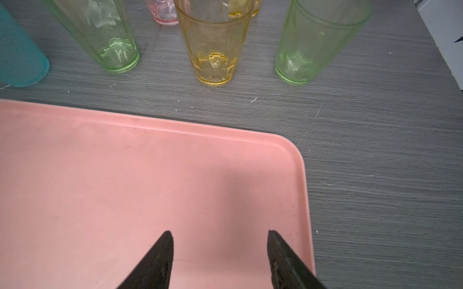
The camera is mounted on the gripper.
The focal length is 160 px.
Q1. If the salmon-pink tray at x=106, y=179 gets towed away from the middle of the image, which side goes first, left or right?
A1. Left.

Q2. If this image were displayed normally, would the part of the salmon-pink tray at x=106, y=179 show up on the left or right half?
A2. Left.

